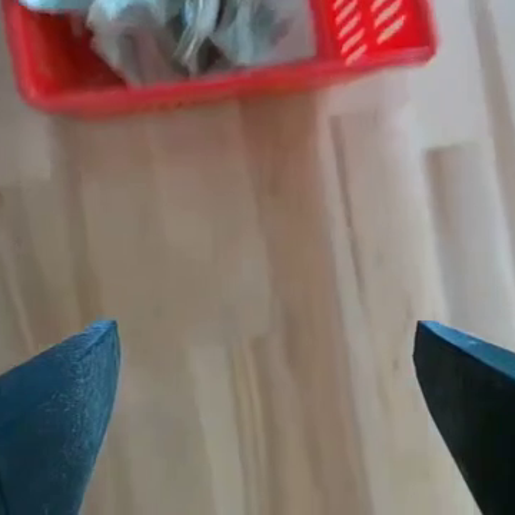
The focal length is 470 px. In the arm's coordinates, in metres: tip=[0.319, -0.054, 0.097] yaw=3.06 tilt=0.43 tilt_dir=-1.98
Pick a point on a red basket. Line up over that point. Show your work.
Red basket: pixel (375, 33)
Where the gripper would land: (215, 310)
Error right in the image ≈ 0.064 m
Error up in the image ≈ 0.118 m
Image right, in the arm's axes = (cos(yaw), sin(yaw)) = (cos(3.06), sin(3.06)) = (-0.997, 0.082)
Image up, in the arm's axes = (-sin(yaw), cos(yaw)) = (-0.082, -0.997)
Move = error right × image right + error up × image up = 0.064 × (-0.997, 0.082) + 0.118 × (-0.082, -0.997) = (-0.073, -0.112) m
New position = tip + move = (0.319, -0.054) + (-0.073, -0.112) = (0.246, -0.166) m
Distance to move = √((-0.073)² + (-0.112)²) = 0.134 m
Lined up already (within 0.02 m)? 0.134 ≥ 0.02, so no
